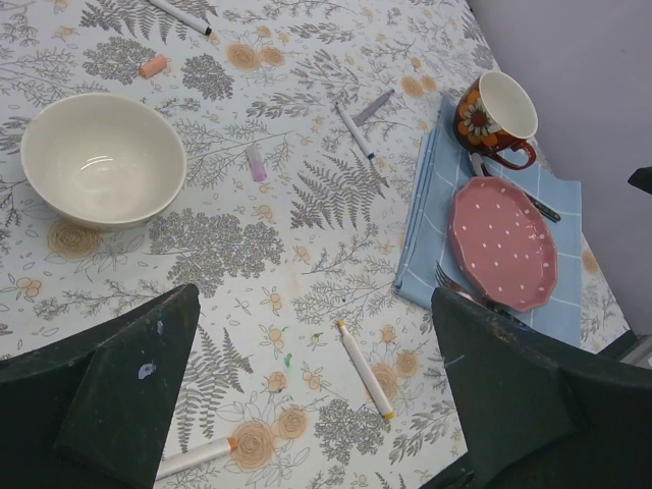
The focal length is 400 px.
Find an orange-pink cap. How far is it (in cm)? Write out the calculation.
Location: (155, 65)
Edge pixels: (141, 75), (165, 58)
Apparent size = sqrt((165 - 141)^2 + (75 - 58)^2) = 29 px
Physical size: about 3.2 cm
Depth = focal length * physical size / apparent size = 400 * 3.2 / 29 = 44.1 cm
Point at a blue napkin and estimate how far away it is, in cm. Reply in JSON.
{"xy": [442, 170], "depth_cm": 56.1}
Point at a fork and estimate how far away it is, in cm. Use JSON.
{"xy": [442, 275], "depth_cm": 50.0}
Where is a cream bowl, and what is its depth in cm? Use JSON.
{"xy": [103, 157], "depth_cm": 35.1}
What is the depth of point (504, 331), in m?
0.10
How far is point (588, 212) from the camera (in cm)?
69.8
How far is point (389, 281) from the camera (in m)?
0.47
